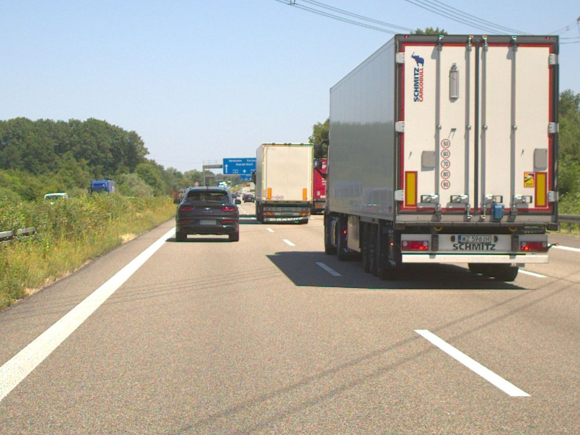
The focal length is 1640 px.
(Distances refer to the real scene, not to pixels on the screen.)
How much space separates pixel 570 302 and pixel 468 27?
4.59m

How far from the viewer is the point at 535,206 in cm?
2478

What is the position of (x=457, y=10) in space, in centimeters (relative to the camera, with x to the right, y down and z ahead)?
(252, -308, 2465)

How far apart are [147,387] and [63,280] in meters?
15.0

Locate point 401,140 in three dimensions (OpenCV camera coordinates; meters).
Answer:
(1.82, -1.25, 26.86)

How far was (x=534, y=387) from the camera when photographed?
12949 millimetres

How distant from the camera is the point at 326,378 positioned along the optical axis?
13350mm

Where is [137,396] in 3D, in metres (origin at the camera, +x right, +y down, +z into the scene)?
(-1.13, 1.32, 12.21)

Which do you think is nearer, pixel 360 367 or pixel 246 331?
pixel 360 367

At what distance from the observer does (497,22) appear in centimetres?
2507

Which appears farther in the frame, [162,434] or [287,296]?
[287,296]

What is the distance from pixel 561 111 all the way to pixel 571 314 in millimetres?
5083

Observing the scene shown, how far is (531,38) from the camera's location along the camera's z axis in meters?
24.8

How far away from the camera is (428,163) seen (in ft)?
89.2

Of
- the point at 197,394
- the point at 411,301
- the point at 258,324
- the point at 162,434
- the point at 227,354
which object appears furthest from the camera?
the point at 411,301

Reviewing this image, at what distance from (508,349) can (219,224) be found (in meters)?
33.5

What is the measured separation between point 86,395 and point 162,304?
987 cm

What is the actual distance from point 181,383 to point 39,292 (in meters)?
10.7

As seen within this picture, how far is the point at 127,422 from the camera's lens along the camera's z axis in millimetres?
10825

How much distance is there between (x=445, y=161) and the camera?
2482 centimetres

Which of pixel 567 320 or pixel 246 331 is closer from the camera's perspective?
pixel 246 331

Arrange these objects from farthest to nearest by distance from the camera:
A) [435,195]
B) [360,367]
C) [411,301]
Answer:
[435,195] → [411,301] → [360,367]

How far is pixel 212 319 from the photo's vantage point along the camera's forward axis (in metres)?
19.5
